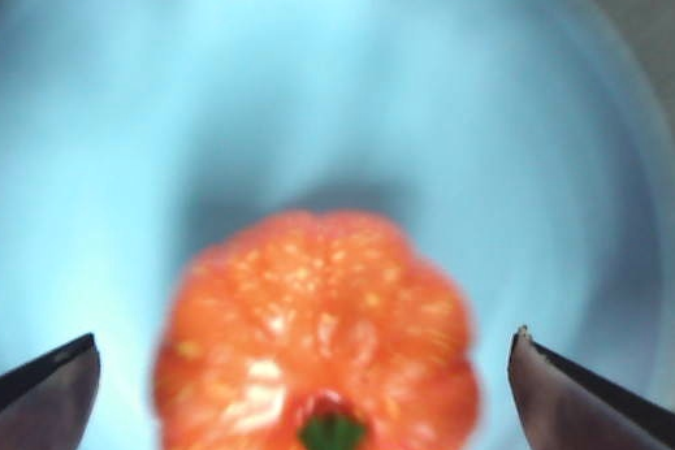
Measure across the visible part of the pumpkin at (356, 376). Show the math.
Real span ~ 7.3 cm
Opposite edges: (153, 383), (474, 372)
Span in the image = sqrt((474 - 153)**2 + (383 - 372)**2) = 321 px
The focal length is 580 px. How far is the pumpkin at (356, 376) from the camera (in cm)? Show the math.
Distance from the camera = focal length * real span / span in the image = 580 * 7.3 / 321 = 13.2 cm
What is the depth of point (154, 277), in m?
0.181
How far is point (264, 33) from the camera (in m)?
0.176
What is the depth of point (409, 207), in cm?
18.1
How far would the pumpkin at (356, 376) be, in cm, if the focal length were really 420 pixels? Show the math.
Distance from the camera = focal length * real span / span in the image = 420 * 7.3 / 321 = 9.6 cm
